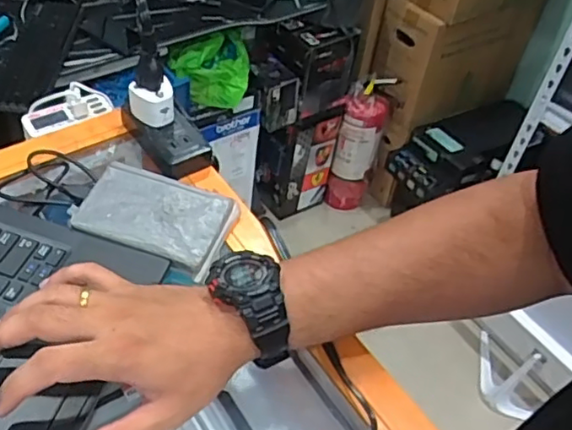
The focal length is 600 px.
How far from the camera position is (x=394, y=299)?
1.333 feet

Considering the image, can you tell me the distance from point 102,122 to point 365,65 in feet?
4.600

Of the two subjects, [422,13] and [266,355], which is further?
[422,13]

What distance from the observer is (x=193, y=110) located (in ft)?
5.376

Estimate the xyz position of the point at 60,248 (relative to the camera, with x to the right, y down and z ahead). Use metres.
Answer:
(-0.176, 0.026, 0.442)

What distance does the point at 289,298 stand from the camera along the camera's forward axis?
1.277 ft

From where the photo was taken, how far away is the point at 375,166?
84.73 inches

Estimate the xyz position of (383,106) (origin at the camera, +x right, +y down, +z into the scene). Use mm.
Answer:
(280, -330, 1910)

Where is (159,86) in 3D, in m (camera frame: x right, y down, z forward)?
(-0.113, -0.114, 0.520)

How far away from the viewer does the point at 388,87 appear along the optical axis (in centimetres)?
189.0

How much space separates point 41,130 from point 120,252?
187 mm

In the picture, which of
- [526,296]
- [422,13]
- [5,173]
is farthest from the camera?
[422,13]

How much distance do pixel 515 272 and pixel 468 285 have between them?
2.9 cm

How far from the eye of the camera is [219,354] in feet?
1.202

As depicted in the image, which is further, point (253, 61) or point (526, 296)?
point (253, 61)

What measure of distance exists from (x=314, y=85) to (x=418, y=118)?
15.63 inches

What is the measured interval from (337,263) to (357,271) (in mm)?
14

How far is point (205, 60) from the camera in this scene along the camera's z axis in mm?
1565

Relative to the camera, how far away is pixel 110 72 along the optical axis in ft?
4.421

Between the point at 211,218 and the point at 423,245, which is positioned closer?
the point at 423,245

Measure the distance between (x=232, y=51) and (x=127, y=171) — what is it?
1.194 m

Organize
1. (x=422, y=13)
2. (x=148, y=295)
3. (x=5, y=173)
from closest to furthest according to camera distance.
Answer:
(x=148, y=295) → (x=5, y=173) → (x=422, y=13)

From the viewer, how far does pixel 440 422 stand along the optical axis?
173.8 centimetres
